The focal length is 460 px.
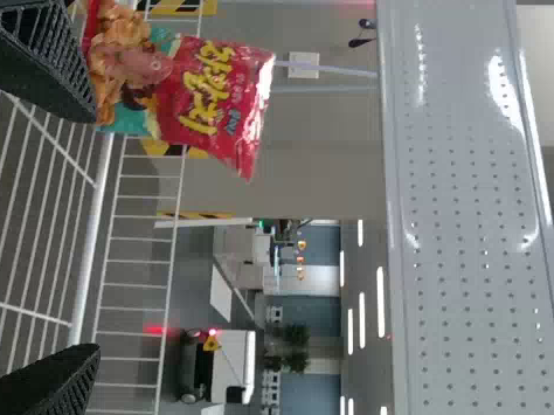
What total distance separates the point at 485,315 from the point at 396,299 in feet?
0.317

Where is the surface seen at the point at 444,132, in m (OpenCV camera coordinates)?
(0.206, -0.092, 0.570)

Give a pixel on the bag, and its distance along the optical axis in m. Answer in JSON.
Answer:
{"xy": [181, 83], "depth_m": 0.504}

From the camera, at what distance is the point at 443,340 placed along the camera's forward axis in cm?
47.8

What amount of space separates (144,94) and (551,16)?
1981mm

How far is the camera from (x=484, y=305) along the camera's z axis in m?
0.491

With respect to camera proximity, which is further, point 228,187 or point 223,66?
point 228,187

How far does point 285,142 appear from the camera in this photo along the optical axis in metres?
1.719

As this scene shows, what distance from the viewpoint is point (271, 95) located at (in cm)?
179.4

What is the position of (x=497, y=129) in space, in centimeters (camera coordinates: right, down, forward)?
(27.3, -9.7, 57.2)

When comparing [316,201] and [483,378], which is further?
[316,201]

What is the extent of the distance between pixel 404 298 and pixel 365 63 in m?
1.489

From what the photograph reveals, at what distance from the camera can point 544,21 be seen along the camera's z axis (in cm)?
188.4

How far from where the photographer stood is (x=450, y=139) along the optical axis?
56.7 centimetres

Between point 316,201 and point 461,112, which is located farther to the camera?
point 316,201

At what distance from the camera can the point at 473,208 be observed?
53.3 cm

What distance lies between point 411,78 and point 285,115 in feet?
3.892

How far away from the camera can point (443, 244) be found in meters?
0.517
